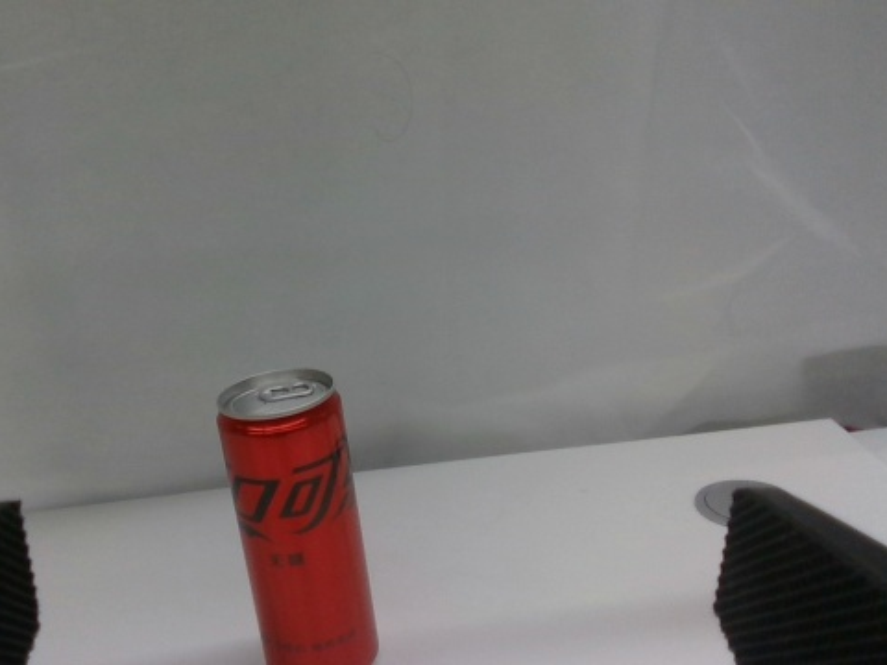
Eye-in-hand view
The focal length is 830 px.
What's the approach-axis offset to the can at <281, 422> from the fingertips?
Roughly 21.5 cm
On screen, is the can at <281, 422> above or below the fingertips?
Above
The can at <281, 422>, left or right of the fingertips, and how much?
Left 3.4 cm
